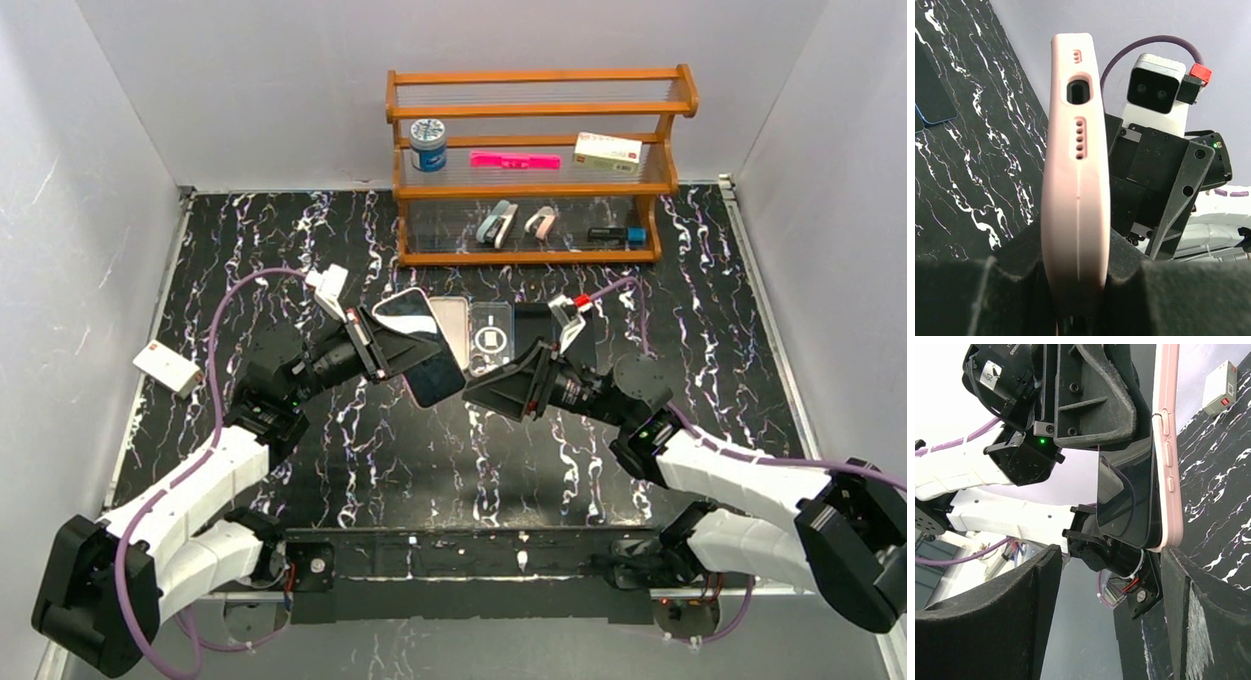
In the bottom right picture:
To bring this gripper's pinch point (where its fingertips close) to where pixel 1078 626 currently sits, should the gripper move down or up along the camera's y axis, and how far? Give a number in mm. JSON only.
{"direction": "down", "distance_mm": 213}

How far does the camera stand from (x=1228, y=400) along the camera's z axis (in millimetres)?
534

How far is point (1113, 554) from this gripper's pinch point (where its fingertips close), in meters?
0.342

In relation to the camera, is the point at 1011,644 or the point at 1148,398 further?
the point at 1148,398

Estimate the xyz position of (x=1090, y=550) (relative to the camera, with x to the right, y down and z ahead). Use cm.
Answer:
(1.2, 5.7, 45.8)

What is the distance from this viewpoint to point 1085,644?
56.2cm

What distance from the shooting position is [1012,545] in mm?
1347

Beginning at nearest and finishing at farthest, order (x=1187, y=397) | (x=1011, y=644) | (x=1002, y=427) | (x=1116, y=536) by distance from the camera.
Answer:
1. (x=1011, y=644)
2. (x=1116, y=536)
3. (x=1002, y=427)
4. (x=1187, y=397)

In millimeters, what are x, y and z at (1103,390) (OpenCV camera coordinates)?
(12, -71, 177)

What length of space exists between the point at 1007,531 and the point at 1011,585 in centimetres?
42.8

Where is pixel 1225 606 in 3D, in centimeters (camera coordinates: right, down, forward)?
(3.3, 2.2, 6.7)

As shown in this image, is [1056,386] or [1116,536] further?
[1056,386]

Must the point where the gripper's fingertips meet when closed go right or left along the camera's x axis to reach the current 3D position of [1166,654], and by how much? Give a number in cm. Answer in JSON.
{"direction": "right", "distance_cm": 9.5}

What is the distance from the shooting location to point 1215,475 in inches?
18.75

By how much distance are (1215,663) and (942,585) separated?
9.039 ft

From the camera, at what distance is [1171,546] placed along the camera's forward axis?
138 mm

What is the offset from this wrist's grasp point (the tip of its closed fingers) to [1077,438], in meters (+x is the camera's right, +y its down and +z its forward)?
(-0.016, -0.065, 0.044)

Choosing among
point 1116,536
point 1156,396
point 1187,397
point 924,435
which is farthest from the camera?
point 924,435

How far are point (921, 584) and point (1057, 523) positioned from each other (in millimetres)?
2366

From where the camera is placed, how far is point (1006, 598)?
0.085 m

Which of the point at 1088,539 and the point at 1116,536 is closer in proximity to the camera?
the point at 1116,536

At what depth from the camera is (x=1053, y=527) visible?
0.479 meters

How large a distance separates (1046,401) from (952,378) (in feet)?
1.733

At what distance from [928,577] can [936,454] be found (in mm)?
2406

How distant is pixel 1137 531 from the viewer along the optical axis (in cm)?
15.6

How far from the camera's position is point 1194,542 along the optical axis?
44.2 centimetres

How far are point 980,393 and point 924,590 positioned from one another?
8.240 feet
